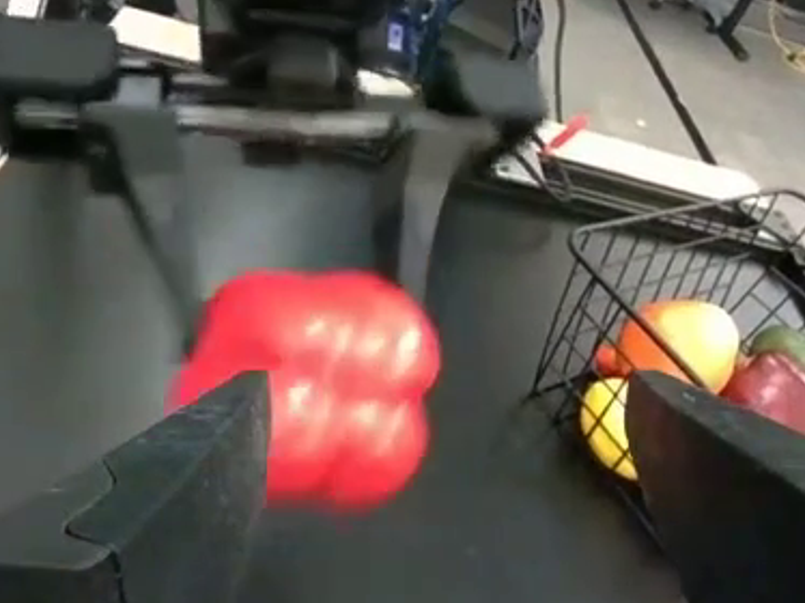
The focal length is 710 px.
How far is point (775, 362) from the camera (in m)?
0.471
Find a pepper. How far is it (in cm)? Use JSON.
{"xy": [311, 386], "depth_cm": 18.6}
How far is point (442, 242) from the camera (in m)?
0.591
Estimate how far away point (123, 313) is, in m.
0.441
